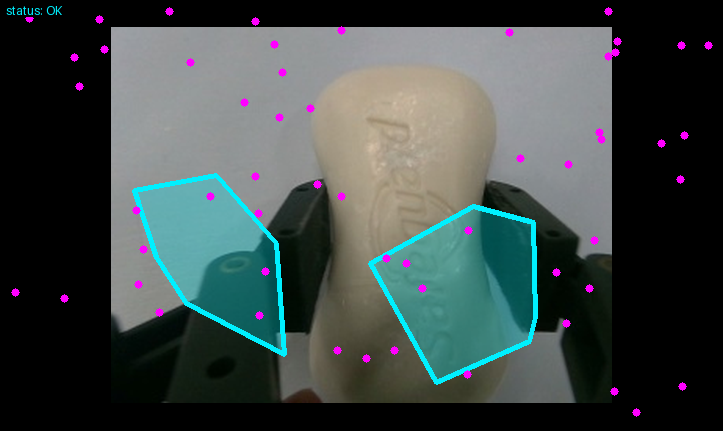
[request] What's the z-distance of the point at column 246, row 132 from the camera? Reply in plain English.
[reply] Maybe 0.113 meters.
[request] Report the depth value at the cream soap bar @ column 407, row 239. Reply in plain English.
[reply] The depth is 0.080 meters.
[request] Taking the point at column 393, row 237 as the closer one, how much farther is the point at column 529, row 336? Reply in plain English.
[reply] The point at column 529, row 336 is farther by 0.026 meters.
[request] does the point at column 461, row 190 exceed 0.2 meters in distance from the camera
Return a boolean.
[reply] false
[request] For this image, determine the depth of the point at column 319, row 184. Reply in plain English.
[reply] 0.094 meters from the camera.
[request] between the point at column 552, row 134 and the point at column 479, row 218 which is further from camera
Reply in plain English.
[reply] The point at column 552, row 134 is further away.
